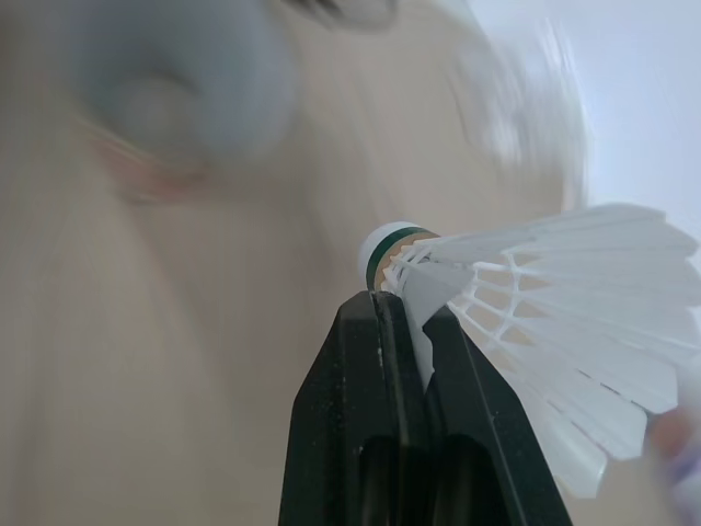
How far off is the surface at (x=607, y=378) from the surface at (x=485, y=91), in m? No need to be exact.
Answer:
Just about 0.49 m.
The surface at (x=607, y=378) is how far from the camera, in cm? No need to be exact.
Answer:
About 11 cm.
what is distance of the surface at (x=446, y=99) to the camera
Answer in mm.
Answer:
Its depth is about 521 mm.
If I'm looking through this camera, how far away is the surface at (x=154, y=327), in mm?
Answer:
Approximately 207 mm.
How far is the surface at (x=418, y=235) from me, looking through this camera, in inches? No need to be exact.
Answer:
Somewhere near 4 in.
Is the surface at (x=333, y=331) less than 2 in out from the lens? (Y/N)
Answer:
N
